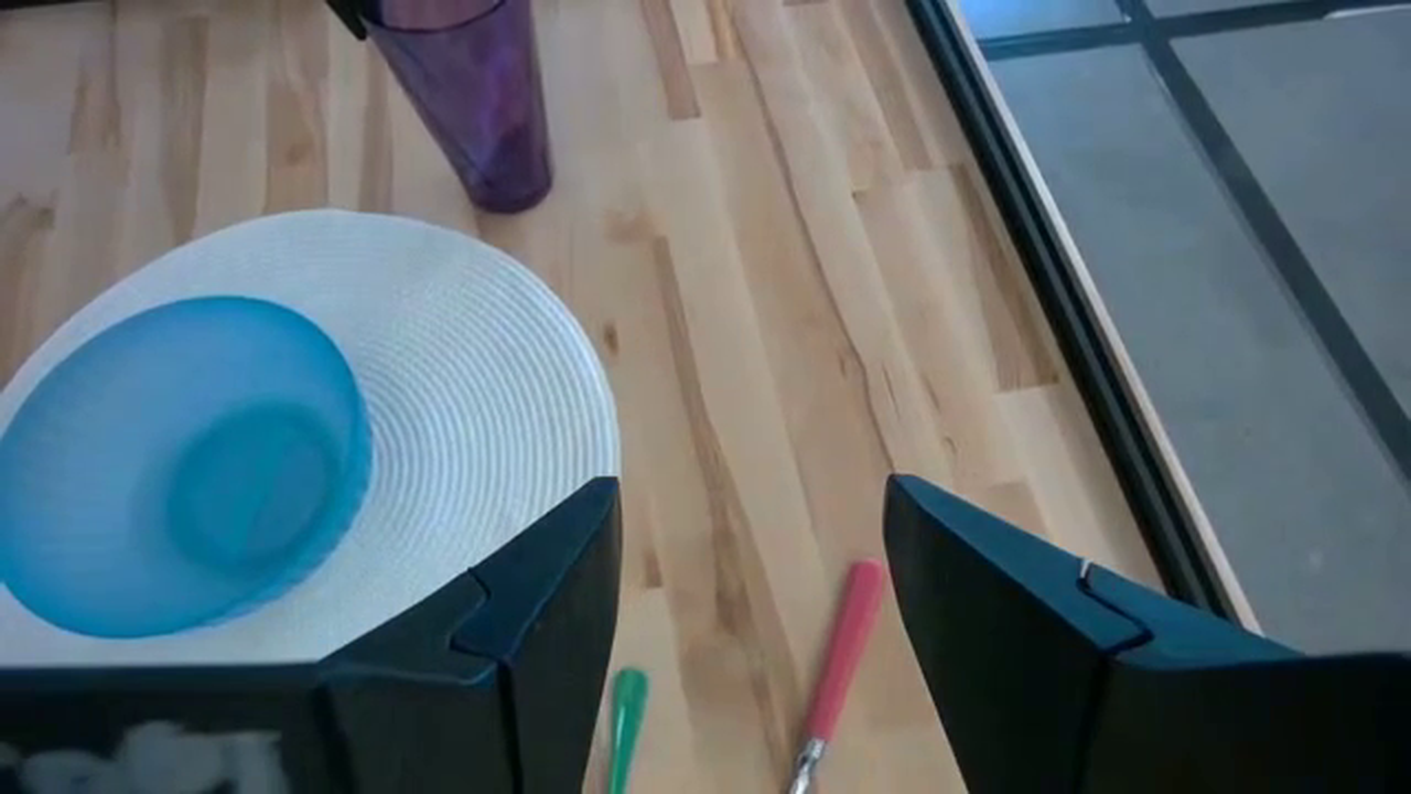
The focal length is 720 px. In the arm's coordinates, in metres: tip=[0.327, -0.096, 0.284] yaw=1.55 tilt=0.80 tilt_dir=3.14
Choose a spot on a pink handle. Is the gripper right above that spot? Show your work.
Pink handle: at (836, 684)
Where the gripper would land: (732, 668)
Gap right in the image ≈ 0.054 m
Gap up in the image ≈ -0.008 m
Image right, in the arm's axes = (cos(yaw), sin(yaw)) = (cos(1.55), sin(1.55)) = (0.021, 1.000)
Image up, in the arm's axes = (-sin(yaw), cos(yaw)) = (-1.000, 0.021)
Move = gap right · image right + gap up · image up = 0.054 · (0.021, 1.000) + (-0.008) · (-1.000, 0.021) = (0.009, 0.054) m
New position = tip + move = (0.327, -0.096) + (0.009, 0.054) = (0.336, -0.042) m
Length of the move = √(0.009² + 0.054²) = 0.055 m
Lined up (within 0.02 m)? 0.055 ≥ 0.02, so no
